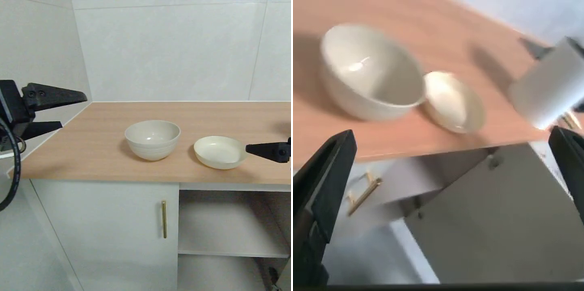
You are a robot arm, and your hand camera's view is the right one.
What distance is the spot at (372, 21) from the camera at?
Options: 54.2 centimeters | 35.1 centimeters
54.2 centimeters

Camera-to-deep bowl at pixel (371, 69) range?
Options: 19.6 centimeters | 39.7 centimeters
39.7 centimeters

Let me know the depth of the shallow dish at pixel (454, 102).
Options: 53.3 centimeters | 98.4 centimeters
53.3 centimeters

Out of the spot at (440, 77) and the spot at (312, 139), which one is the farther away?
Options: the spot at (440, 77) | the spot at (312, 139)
the spot at (440, 77)

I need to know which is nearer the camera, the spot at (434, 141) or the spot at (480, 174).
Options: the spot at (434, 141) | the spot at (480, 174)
the spot at (434, 141)

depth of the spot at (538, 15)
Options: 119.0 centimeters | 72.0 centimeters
119.0 centimeters

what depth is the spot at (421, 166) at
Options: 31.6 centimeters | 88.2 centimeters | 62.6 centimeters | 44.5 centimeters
88.2 centimeters

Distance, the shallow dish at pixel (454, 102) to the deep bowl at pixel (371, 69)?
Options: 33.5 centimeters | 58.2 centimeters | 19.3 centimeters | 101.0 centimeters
19.3 centimeters

